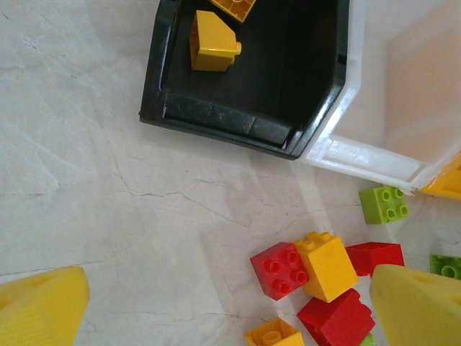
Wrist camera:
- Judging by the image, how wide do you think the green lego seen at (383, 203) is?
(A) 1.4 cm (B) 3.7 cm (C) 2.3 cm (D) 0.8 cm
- (B) 3.7 cm
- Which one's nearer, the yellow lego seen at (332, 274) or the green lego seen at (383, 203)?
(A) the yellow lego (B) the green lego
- (A) the yellow lego
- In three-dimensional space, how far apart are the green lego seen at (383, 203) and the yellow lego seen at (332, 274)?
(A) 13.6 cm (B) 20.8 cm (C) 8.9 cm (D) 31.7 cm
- (C) 8.9 cm
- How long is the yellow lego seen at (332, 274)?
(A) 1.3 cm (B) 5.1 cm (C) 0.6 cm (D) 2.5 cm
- (B) 5.1 cm
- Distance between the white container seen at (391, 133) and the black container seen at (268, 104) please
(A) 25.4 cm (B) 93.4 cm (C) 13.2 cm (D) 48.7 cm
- (C) 13.2 cm
